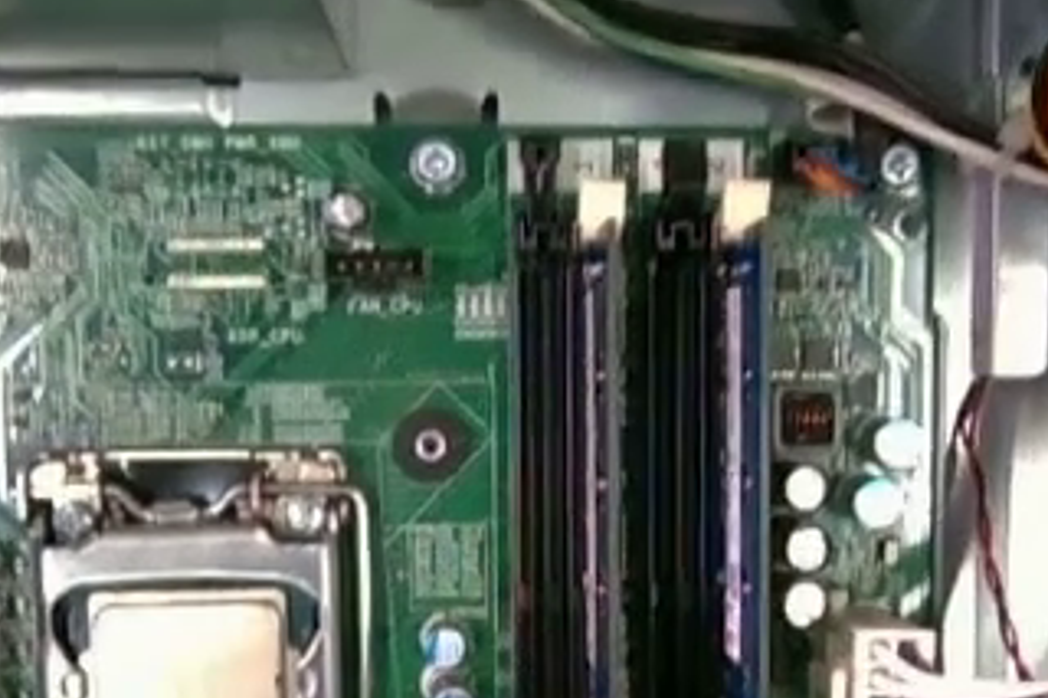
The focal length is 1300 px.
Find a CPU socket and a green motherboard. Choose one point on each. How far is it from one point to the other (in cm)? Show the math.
CPU socket: at (198, 653), depth ~ 20.0 cm
Green motherboard: at (1, 512), depth ~ 20.1 cm
Gap in the image plane ~ 3.8 cm
Depth gap = 20.1 - 20.0 = 0.1 cm
Total distance = sqrt(gap in the image plane**2 + depth gap**2) = sqrt(3.8**2 + 0.1**2) = 3.8 cm
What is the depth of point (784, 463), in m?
0.201
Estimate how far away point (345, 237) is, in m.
0.201
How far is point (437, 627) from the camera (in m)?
0.207
